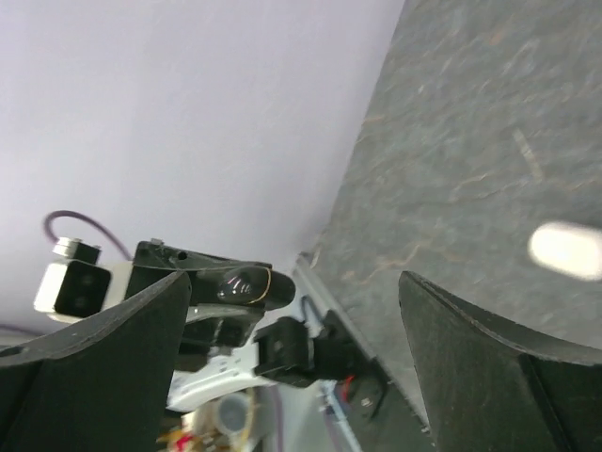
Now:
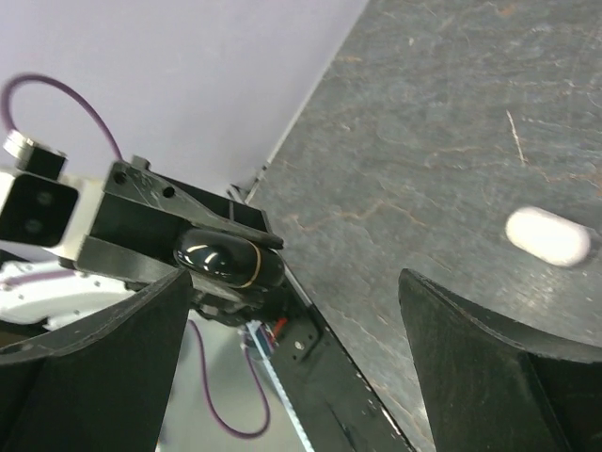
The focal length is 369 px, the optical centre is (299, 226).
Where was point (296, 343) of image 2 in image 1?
[363, 400]
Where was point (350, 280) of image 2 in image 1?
[403, 328]
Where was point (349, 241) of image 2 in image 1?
[397, 289]
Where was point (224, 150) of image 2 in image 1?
[286, 223]
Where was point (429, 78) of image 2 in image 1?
[441, 118]
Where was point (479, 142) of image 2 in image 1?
[494, 167]
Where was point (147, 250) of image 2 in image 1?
hidden
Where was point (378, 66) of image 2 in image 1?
[398, 118]
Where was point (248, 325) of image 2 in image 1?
[324, 387]
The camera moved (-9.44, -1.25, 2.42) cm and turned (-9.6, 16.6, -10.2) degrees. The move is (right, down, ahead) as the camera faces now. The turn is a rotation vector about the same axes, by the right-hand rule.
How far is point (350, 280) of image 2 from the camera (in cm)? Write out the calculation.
Same point in image 1: (403, 328)
Lens distortion: small
Corrected for the turn = (403, 328) rotated by (9.6, -16.6, 10.2) degrees = (279, 268)
Disparity in x = 279 - 350 = -71 px
Pixels from centre = 279 - 299 = -20 px
Depth = (focal length × move right - pixels from centre × move ahead) / disparity = (369 × (-9.44) - (-20) × 2.42) / (-71) = (-3483.36 - (-48.4)) / (-71) = -3434.96 / (-71) = 48.4 cm
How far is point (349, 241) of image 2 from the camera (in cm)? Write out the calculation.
Same point in image 1: (397, 289)
Lens distortion: small
Corrected for the turn = (397, 289) rotated by (9.6, -16.6, 10.2) degrees = (281, 232)
Disparity in x = 281 - 349 = -68 px
Pixels from centre = 281 - 299 = -18 px
Depth = (focal length × move right - pixels from centre × move ahead) / disparity = (369 × (-9.44) - (-18) × 2.42) / (-68) = (-3483.36 - (-43.56)) / (-68) = -3439.8 / (-68) = 50.6 cm
